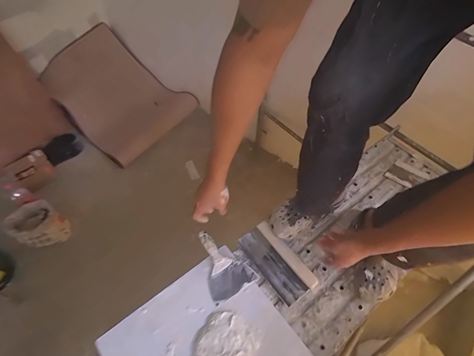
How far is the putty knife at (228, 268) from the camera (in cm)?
88.1
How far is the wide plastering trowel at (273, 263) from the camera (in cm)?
89.2
